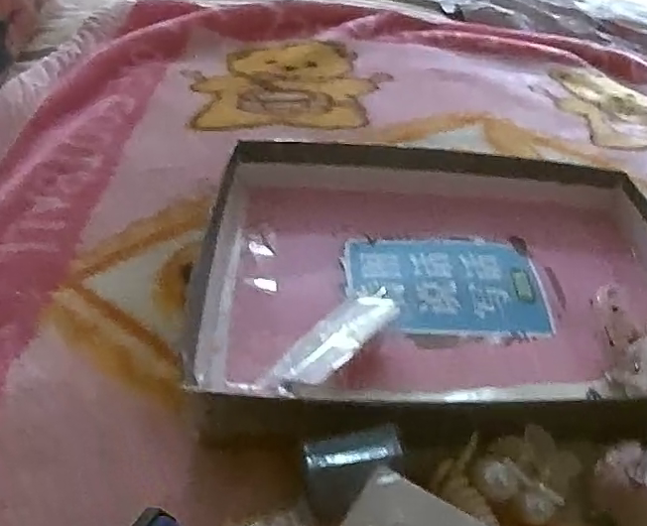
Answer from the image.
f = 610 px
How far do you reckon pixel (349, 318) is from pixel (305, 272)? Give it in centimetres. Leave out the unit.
6.6
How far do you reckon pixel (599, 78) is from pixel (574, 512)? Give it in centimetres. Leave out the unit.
61.8
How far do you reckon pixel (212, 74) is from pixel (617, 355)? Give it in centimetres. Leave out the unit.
47.6
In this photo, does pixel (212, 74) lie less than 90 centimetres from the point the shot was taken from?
yes
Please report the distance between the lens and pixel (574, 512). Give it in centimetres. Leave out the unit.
25.0
